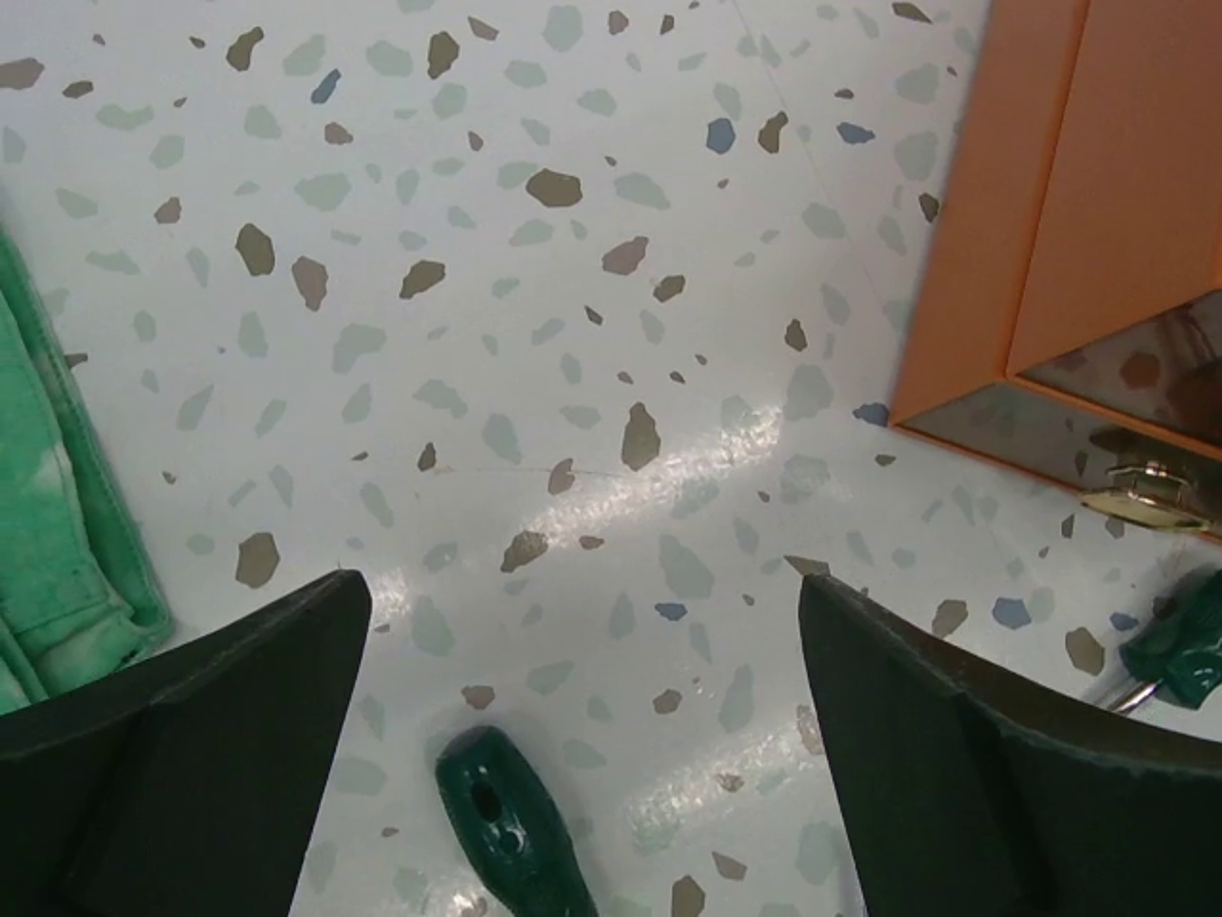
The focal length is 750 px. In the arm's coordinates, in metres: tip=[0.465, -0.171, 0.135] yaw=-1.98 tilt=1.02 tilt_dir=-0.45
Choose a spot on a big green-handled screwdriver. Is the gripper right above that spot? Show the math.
Big green-handled screwdriver: at (1173, 658)
Going straight down, the gripper lands at: (570, 593)
Error right in the picture ≈ 0.215 m
Error up in the picture ≈ -0.022 m
Picture right, in the arm's axes = (cos(yaw), sin(yaw)) = (cos(-1.98), sin(-1.98)) = (-0.398, -0.917)
Picture up, in the arm's axes = (-sin(yaw), cos(yaw)) = (0.917, -0.398)
Move = error right × picture right + error up × picture up = 0.215 × (-0.398, -0.917) + (-0.022) × (0.917, -0.398) = (-0.106, -0.188) m
New position = tip + move = (0.465, -0.171) + (-0.106, -0.188) = (0.359, -0.359) m
Length of the move = √((-0.106)² + (-0.188)²) = 0.216 m
Lined up (within 0.02 m)? 0.216 ≥ 0.02, so no
